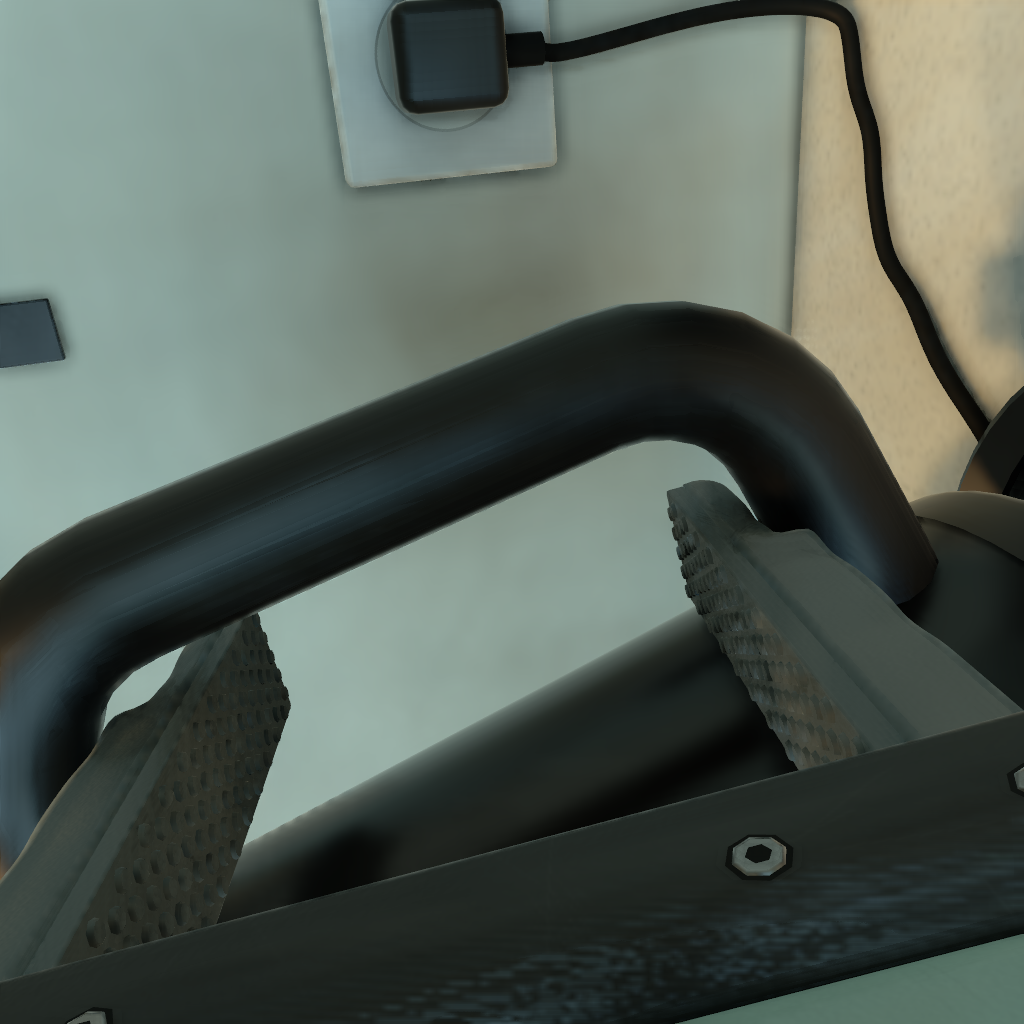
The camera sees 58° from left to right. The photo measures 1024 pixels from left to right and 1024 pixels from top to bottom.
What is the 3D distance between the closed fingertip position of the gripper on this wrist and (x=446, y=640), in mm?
274

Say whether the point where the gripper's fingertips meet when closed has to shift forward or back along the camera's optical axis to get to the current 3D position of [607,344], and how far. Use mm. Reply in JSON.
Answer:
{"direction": "back", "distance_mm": 48}

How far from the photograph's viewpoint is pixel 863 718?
95mm

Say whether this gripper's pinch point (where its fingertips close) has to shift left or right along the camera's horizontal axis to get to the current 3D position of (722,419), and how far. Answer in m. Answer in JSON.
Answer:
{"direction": "right", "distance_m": 0.040}

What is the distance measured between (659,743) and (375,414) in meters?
0.07

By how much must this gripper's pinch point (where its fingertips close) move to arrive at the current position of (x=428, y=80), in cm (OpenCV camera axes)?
(-2.1, -16.8, 13.6)

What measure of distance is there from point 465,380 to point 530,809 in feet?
0.23

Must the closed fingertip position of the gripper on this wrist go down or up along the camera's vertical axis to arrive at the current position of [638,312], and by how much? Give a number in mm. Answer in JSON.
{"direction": "up", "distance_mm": 48}

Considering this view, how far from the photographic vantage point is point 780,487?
149 mm

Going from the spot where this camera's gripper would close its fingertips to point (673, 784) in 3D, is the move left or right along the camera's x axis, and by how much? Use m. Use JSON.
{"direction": "right", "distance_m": 0.032}

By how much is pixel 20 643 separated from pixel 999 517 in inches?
6.37

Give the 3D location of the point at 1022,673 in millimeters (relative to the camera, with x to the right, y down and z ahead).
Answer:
(76, 24, 136)

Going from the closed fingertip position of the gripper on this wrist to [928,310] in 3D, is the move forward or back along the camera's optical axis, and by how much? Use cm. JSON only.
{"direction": "forward", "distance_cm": 14.1}

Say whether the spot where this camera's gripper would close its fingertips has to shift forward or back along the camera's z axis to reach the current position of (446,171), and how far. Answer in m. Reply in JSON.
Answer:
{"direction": "forward", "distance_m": 0.172}

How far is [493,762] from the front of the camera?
0.16 meters

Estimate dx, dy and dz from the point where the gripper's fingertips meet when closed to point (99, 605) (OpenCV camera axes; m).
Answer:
(-0.050, -0.005, -0.056)

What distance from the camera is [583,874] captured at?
68 millimetres

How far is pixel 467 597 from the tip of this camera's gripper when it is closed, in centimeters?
26.4

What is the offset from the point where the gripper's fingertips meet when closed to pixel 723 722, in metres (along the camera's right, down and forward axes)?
(0.041, 0.016, -0.038)

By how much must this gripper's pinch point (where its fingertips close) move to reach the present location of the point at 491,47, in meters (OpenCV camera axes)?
(0.000, -0.180, 0.136)
